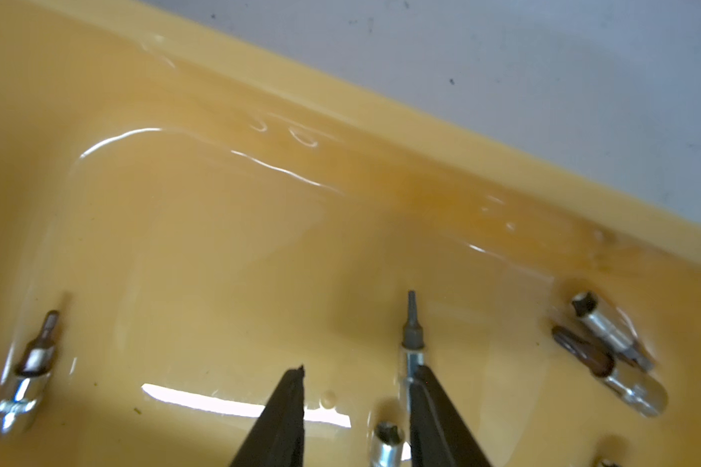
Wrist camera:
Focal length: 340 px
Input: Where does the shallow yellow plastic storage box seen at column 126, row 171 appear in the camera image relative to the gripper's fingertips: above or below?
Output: above
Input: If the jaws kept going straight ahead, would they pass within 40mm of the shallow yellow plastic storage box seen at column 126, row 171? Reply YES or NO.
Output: NO
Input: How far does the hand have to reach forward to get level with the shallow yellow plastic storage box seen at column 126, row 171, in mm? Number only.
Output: 39
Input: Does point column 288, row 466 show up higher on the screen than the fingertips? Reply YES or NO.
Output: NO
